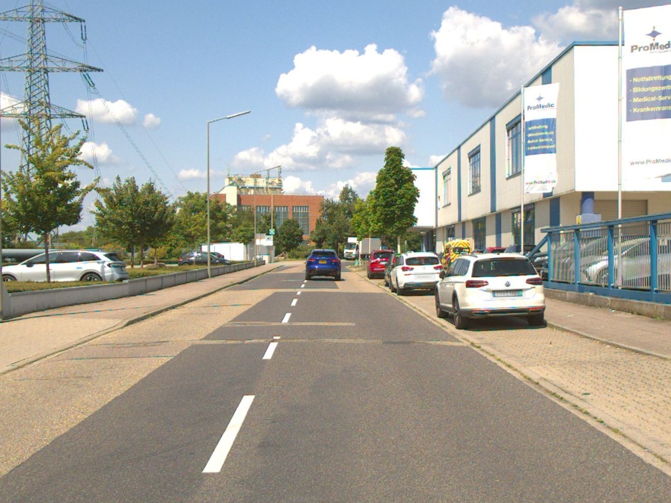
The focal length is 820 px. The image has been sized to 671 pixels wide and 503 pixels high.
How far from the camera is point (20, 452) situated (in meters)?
6.41

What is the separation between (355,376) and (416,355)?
92.2 inches

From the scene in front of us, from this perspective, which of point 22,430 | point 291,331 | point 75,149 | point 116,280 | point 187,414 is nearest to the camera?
point 22,430

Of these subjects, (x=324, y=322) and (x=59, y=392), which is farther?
(x=324, y=322)

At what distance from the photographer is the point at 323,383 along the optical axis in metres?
9.37

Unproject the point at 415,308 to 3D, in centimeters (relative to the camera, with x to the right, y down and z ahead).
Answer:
(221, 152, 2278)

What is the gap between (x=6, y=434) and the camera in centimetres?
697

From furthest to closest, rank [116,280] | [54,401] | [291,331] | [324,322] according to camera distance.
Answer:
[116,280] > [324,322] > [291,331] > [54,401]

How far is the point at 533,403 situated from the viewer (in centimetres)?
845

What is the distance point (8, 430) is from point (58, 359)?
518 centimetres

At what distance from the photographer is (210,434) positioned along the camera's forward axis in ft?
22.4

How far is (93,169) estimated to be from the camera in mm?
26608

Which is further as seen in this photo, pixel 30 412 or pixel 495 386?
pixel 495 386

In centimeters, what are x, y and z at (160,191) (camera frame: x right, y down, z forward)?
(-832, -275, 3887)

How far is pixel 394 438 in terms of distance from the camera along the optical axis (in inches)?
265

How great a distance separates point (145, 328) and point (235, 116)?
99.8 ft

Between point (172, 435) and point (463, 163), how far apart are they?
218ft

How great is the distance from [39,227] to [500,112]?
37.0m

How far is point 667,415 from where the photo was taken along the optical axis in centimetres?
782

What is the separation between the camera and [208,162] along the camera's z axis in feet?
150

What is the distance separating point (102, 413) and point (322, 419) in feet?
7.12

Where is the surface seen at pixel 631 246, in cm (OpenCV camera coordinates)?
(673, -11, 1855)
